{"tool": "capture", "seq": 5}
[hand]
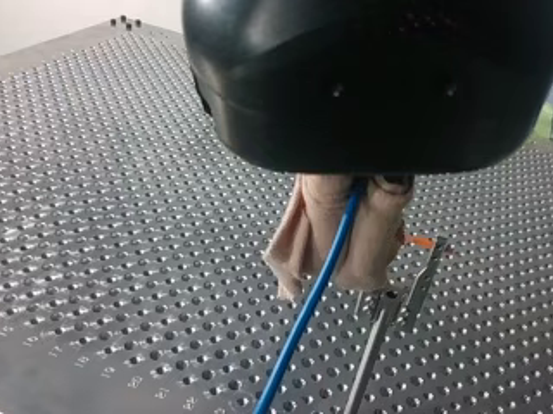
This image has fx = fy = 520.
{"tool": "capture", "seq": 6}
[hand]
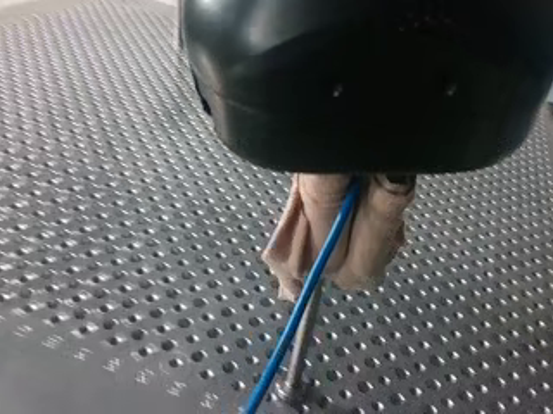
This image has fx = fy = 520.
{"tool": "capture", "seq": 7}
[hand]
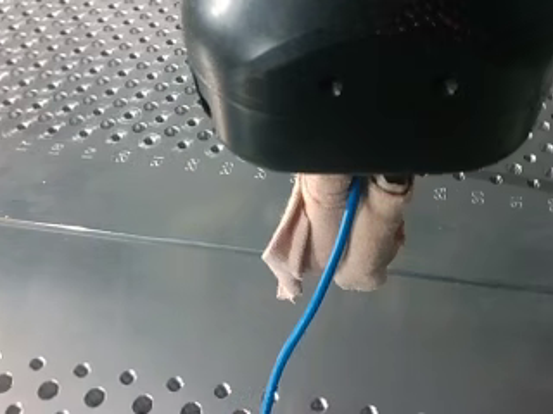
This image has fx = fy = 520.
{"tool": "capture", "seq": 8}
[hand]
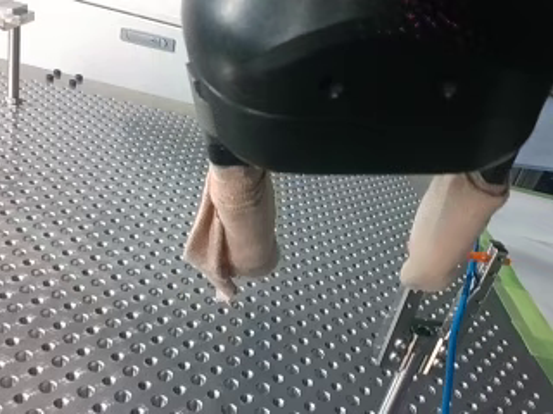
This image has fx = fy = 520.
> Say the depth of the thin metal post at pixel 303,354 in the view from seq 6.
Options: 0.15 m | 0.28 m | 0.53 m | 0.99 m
0.28 m
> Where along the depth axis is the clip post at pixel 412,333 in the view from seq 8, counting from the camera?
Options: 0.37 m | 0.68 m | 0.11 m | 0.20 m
0.20 m
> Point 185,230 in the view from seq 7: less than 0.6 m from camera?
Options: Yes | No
Yes
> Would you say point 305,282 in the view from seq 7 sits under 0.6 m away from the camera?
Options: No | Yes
Yes
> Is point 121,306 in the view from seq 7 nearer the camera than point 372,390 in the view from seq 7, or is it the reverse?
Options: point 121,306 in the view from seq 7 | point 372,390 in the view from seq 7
point 372,390 in the view from seq 7
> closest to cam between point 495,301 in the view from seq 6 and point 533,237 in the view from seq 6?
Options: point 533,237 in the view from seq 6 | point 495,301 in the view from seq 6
point 495,301 in the view from seq 6
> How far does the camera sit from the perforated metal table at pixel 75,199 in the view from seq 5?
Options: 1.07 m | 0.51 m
0.51 m
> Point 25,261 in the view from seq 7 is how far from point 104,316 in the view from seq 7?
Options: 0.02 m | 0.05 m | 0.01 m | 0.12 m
0.05 m
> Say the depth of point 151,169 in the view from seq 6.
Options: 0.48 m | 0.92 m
0.48 m
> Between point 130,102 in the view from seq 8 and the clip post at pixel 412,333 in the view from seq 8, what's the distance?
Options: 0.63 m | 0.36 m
0.63 m
